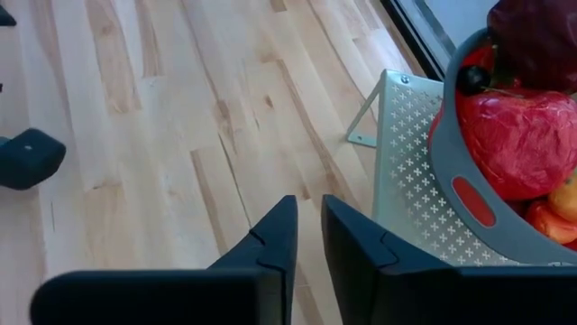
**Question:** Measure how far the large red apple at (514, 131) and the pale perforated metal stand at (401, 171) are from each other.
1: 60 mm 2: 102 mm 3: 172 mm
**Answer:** 2: 102 mm

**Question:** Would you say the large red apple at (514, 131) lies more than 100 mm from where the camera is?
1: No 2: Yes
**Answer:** 2: Yes

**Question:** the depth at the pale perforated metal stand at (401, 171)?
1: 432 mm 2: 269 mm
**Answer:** 2: 269 mm

